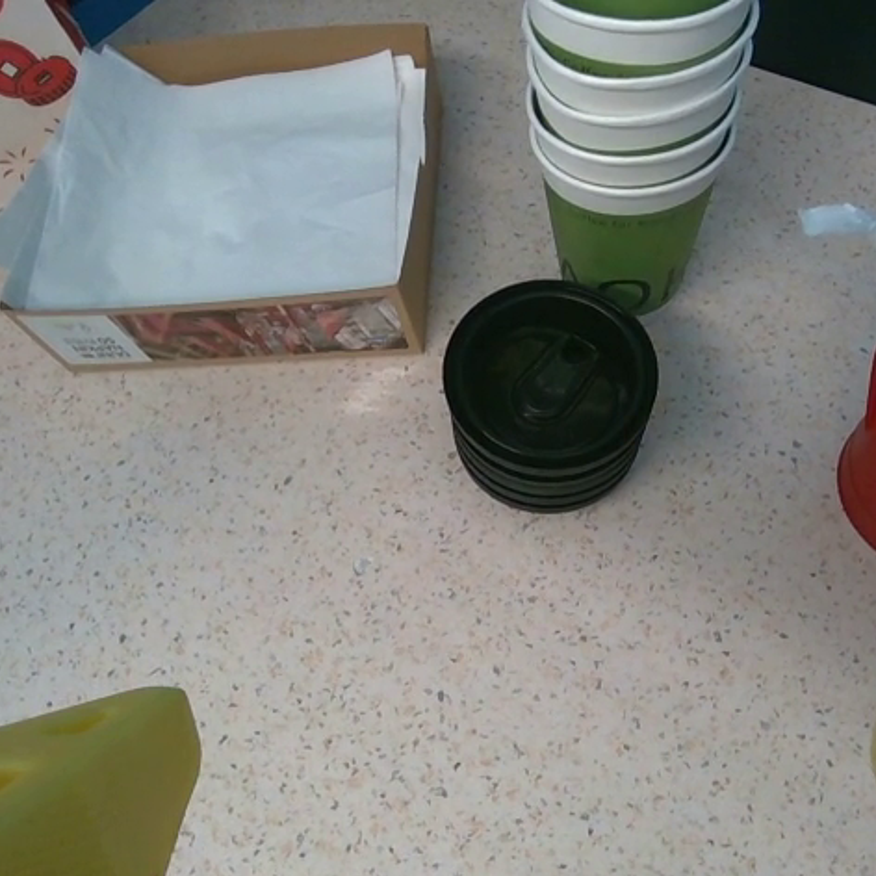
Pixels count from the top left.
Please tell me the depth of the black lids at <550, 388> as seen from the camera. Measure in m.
around 0.320 m
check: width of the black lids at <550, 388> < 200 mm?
yep
